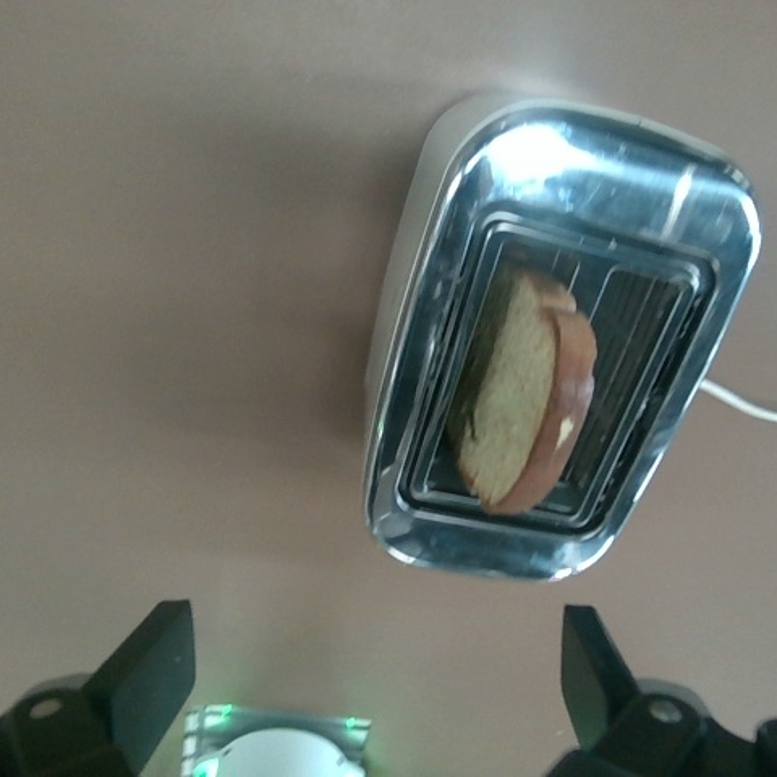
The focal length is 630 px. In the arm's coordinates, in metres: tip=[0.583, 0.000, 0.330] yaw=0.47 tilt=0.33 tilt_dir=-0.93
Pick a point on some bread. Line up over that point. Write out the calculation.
Bread: pixel (522, 400)
Where the gripper would land: (381, 372)
Gap right in the picture ≈ 0.061 m
Gap up in the picture ≈ 0.004 m
Picture right, in the arm's axes = (cos(yaw), sin(yaw)) = (cos(0.47), sin(0.47)) = (0.892, 0.453)
Picture up, in the arm's axes = (-sin(yaw), cos(yaw)) = (-0.453, 0.892)
Move = gap right × picture right + gap up × picture up = 0.061 × (0.892, 0.453) + 0.004 × (-0.453, 0.892) = (0.053, 0.031) m
Goal = tip + move = (0.583, 0.000) + (0.053, 0.031) = (0.636, 0.031) m
Distance to move = √(0.053² + 0.031²) = 0.061 m
Lined up before moving (within 0.02 m)? 0.061 ≥ 0.02, so no
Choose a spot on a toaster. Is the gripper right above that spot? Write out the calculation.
Toaster: pixel (619, 206)
Where the gripper would land: (381, 372)
Gap right in the picture ≈ 0.107 m
Gap up in the picture ≈ 0.080 m
Picture right, in the arm's axes = (cos(yaw), sin(yaw)) = (cos(0.47), sin(0.47)) = (0.892, 0.453)
Picture up, in the arm's axes = (-sin(yaw), cos(yaw)) = (-0.453, 0.892)
Move = gap right × picture right + gap up × picture up = 0.107 × (0.892, 0.453) + 0.080 × (-0.453, 0.892) = (0.059, 0.120) m
Goal = tip + move = (0.583, 0.000) + (0.059, 0.120) = (0.642, 0.120) m
Distance to move = √(0.059² + 0.120²) = 0.134 m
Lined up (within 0.02 m)? 0.134 ≥ 0.02, so no
